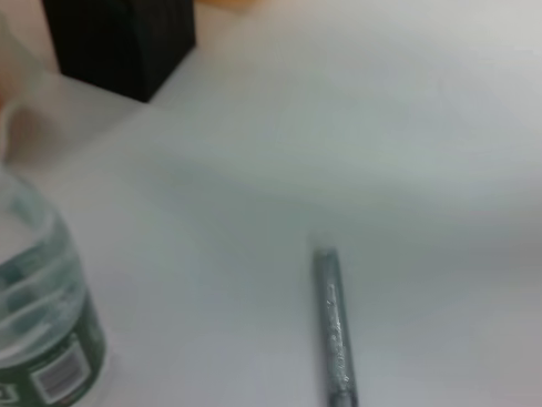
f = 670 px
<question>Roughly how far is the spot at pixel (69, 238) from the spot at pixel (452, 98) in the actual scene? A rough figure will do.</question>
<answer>30cm.</answer>
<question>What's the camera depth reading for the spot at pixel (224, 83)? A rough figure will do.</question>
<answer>47cm.</answer>
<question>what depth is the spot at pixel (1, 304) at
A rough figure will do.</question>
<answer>23cm.</answer>
